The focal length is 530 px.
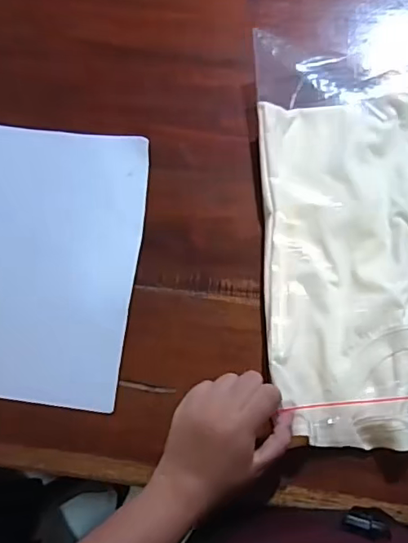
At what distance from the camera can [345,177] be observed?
508mm

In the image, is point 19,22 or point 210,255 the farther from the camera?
point 19,22

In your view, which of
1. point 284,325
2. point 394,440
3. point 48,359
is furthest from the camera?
point 48,359

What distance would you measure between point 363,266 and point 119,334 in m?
0.251

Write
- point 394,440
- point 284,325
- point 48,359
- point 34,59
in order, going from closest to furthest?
1. point 394,440
2. point 284,325
3. point 48,359
4. point 34,59

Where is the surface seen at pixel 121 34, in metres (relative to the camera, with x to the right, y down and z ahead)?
(-0.088, -0.261, 0.605)

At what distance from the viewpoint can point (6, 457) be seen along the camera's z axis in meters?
0.556

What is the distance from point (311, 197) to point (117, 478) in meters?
0.330

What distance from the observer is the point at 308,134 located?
1.739 feet

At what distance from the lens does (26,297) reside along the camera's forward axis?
0.573 m

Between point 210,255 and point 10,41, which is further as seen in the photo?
point 10,41

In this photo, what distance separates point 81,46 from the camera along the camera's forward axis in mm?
614

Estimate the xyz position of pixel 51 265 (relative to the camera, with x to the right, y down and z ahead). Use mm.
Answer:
(-156, -6, 576)

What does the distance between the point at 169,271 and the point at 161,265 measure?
0.011m

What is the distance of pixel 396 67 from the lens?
53.2cm

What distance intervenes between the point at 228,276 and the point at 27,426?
25.0 cm

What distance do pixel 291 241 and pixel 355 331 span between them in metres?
0.106

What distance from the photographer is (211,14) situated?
585 mm

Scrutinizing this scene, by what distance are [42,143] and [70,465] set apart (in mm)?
335

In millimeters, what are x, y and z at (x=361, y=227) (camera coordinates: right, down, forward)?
(153, -43, 500)

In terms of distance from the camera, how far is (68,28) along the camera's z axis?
618 millimetres

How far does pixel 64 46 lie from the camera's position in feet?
2.026

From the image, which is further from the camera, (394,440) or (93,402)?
(93,402)
